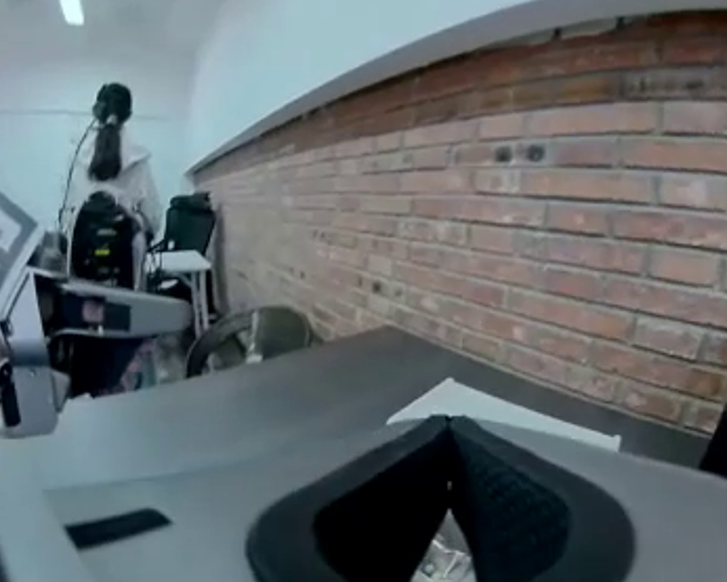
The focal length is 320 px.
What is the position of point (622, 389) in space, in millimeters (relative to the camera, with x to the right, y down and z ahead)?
(432, 185, 415)

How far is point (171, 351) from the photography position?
94.35 inches

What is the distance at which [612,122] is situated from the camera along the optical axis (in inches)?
14.35

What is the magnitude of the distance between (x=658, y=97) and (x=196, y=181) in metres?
4.358

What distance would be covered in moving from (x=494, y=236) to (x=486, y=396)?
339 mm

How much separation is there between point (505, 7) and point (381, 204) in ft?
1.919

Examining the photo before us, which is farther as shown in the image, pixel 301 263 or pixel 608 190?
pixel 301 263

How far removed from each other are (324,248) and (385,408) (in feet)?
2.492

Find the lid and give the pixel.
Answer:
(488, 412)

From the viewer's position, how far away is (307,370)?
0.647 metres

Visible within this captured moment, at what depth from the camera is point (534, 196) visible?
1.664ft

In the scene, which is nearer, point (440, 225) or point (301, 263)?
point (440, 225)

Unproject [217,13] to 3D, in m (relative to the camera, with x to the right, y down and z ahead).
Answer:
(-1.512, -2.455, 2.308)

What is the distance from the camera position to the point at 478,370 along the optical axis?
61.9 centimetres

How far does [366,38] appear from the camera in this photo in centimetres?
64.6

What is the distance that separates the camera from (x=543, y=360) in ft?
1.767

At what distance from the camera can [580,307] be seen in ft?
1.527

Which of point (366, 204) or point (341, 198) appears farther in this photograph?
point (341, 198)
